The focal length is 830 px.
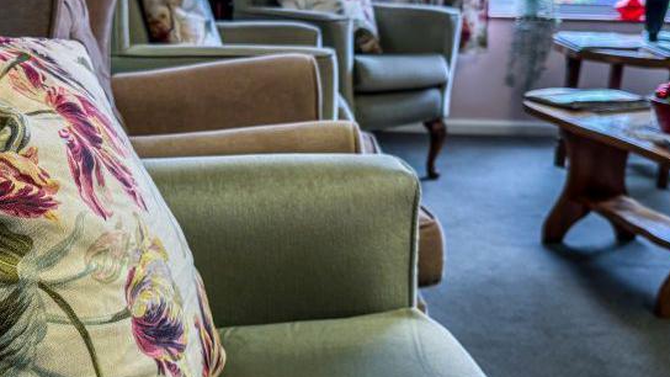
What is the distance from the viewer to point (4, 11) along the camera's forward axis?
1.28 m

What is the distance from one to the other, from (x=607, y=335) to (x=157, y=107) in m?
1.15

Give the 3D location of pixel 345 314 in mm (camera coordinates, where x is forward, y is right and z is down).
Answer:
(1097, 13, 166)

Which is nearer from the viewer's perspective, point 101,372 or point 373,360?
point 101,372

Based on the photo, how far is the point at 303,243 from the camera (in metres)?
1.06

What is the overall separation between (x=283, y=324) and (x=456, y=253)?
1.45 m

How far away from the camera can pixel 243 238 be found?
105 centimetres

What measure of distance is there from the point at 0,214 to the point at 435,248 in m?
0.83

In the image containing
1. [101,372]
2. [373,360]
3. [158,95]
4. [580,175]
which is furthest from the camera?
[580,175]

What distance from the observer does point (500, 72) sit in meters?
3.99

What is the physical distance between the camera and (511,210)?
2.88 meters

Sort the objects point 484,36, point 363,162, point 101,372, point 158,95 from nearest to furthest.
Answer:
point 101,372 → point 363,162 → point 158,95 → point 484,36

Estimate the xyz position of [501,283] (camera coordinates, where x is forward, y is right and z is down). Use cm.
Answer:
(226, 43, 25)

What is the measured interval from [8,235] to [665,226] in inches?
79.5

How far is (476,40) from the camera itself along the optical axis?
379cm

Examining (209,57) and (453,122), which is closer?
(209,57)

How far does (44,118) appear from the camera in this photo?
0.65 metres

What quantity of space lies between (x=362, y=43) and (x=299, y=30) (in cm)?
80

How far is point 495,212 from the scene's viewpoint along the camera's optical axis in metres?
2.85

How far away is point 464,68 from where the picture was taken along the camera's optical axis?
3.98 m

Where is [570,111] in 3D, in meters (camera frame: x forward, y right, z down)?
(2.45, 0.66, -0.22)

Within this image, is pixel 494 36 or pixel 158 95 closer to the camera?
pixel 158 95

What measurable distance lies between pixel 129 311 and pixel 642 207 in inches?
80.3
